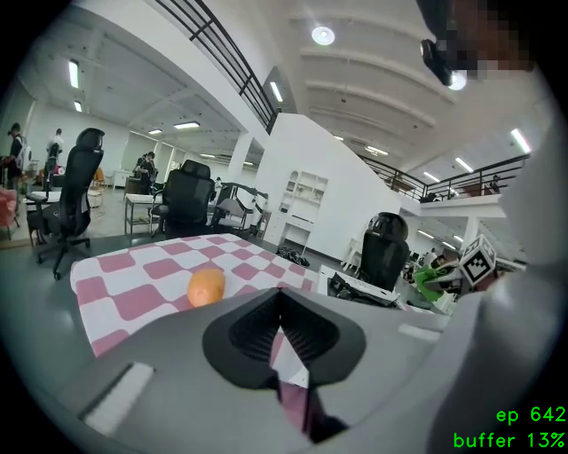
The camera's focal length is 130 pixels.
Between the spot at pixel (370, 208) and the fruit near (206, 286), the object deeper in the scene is the spot at pixel (370, 208).
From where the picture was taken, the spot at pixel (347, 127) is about 5.68 meters away.
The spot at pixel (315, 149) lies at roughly 3.16 meters from the camera.
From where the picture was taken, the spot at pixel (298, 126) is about 3.25 meters away.
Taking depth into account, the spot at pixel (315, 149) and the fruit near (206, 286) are 3.76 meters apart.
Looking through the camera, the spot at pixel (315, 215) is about 3.28 meters away.
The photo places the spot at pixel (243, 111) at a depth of 2.28 meters.
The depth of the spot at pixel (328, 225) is 3.22 meters.
